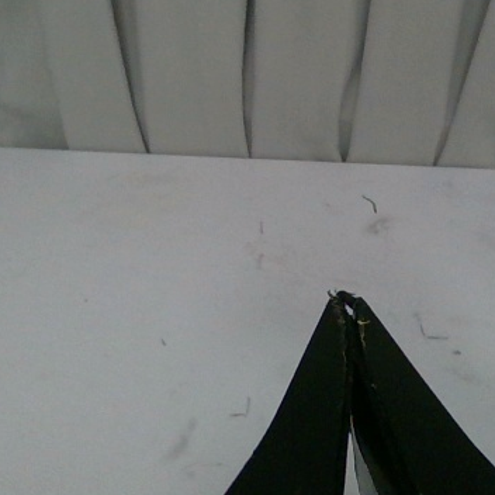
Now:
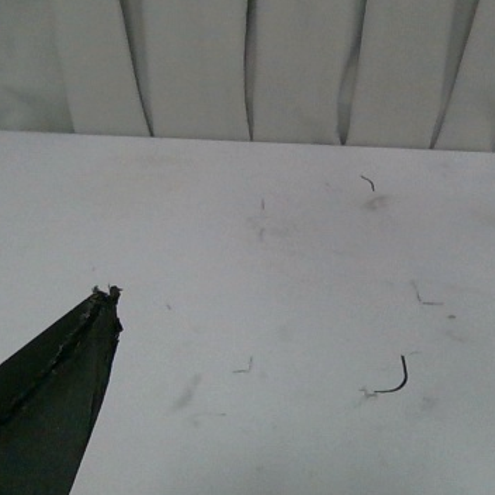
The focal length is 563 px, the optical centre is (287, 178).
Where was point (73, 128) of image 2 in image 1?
[67, 144]
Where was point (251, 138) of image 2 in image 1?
[249, 155]
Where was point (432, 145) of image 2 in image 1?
[435, 162]
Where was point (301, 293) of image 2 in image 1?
[301, 326]
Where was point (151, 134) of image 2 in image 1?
[146, 150]
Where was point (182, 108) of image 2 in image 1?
[178, 125]
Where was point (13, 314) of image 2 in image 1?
[2, 350]
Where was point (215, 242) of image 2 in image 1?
[212, 269]
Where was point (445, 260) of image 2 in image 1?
[449, 289]
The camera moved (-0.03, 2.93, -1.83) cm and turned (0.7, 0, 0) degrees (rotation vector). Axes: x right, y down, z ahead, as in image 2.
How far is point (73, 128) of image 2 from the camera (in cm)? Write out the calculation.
In image 1: (67, 144)
Lens distortion: small
With the camera's turn undone = (67, 144) rotated by (-0.7, 0, 0) degrees = (67, 151)
Parallax in y = 151 - 128 = 23 px
Pixels from centre = 151 - 178 = -27 px
Depth = (focal length · move down - pixels from centre · move ahead) / parallax = (563 · 2.93 - (-27) · (-1.83)) / 23 = (1649.59 - 49.41) / 23 = 1600.18 / 23 = 69.6 cm
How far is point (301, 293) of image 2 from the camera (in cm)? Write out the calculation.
In image 1: (301, 326)
Lens distortion: small
With the camera's turn undone = (301, 326) rotated by (-0.7, 0, 0) degrees = (301, 333)
Parallax in y = 333 - 293 = 40 px
Pixels from centre = 333 - 178 = 155 px
Depth = (focal length · move down - pixels from centre · move ahead) / parallax = (563 · 2.93 - 155 · (-1.83)) / 40 = (1649.59 - (-283.65)) / 40 = 1933.24 / 40 = 48.3 cm
